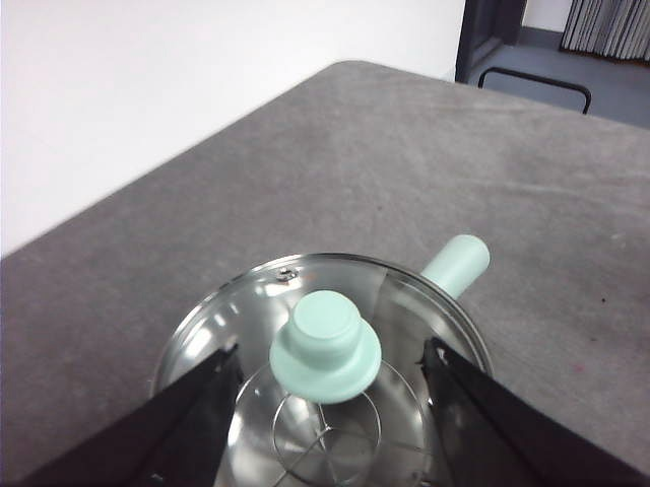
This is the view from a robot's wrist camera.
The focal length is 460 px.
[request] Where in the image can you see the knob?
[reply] (325, 345)
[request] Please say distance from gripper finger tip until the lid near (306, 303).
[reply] 77 mm
